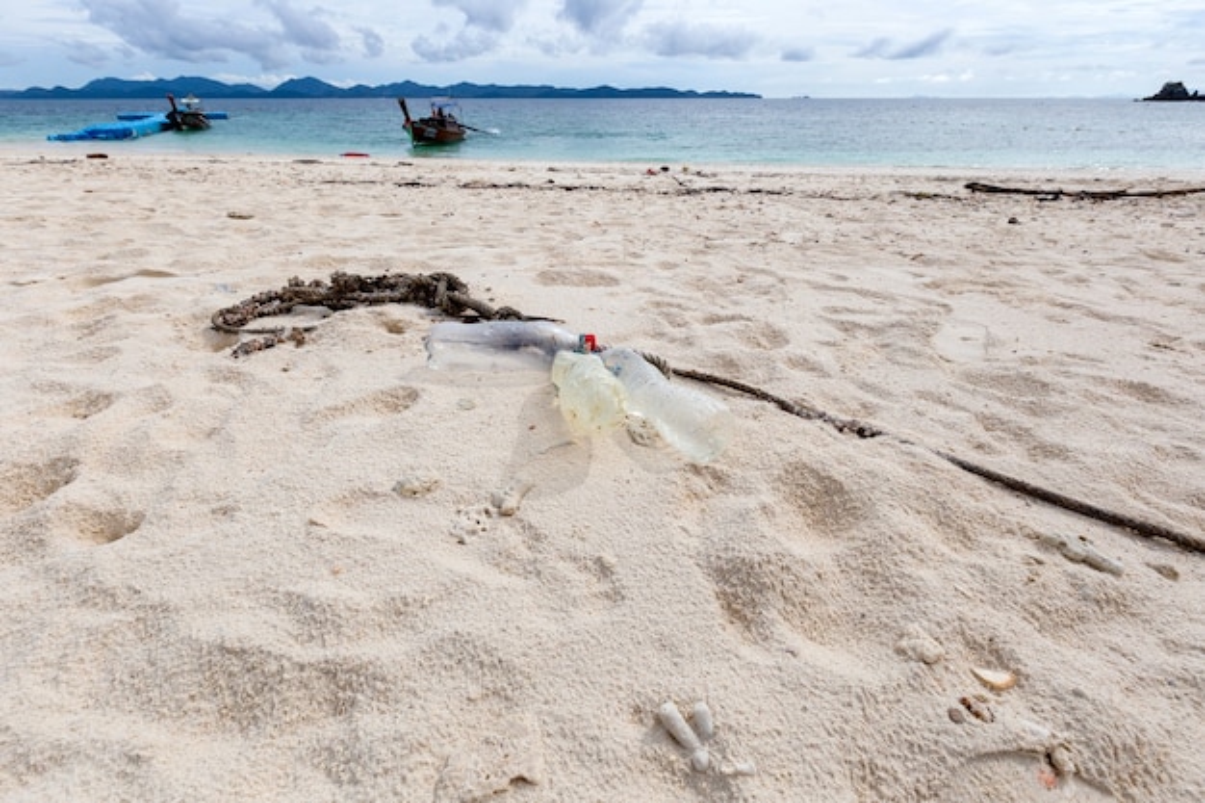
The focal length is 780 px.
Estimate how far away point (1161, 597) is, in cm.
83.7
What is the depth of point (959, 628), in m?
0.789
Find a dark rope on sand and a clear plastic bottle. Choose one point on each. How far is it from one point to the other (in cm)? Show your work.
Dark rope on sand: pixel (464, 303), depth ≈ 142.0 cm
Clear plastic bottle: pixel (497, 345), depth ≈ 129.3 cm
Gap across the image ≈ 11.6 cm
Depth gap = 142.0 − 129.3 = 12.7 cm
Total distance = √(gap across the image² + depth gap²) = √(11.6² + 12.7²) = 17.2 cm
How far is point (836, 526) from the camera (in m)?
0.917
